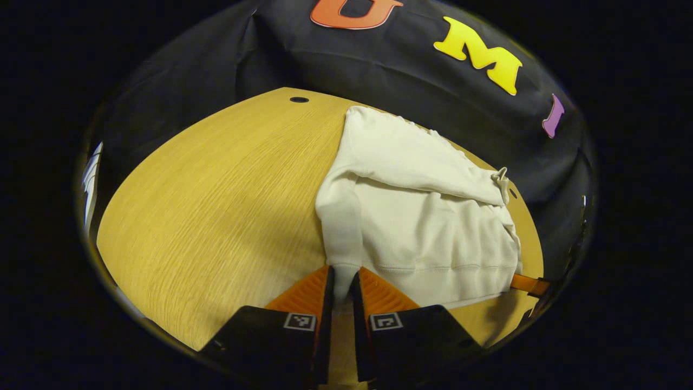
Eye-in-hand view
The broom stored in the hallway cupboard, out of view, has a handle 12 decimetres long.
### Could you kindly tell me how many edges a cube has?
A cube has twelve edges.

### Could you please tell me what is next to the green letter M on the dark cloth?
The letter M is yellow, not green.

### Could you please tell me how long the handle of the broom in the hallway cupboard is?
12 decimetres

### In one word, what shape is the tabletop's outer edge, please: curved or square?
Curved

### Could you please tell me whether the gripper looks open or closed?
Slightly open

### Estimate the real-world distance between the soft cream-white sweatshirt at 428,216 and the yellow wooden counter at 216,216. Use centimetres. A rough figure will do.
Around 23 centimetres, point to point.

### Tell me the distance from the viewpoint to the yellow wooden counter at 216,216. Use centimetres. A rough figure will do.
About 13 centimetres from the camera.

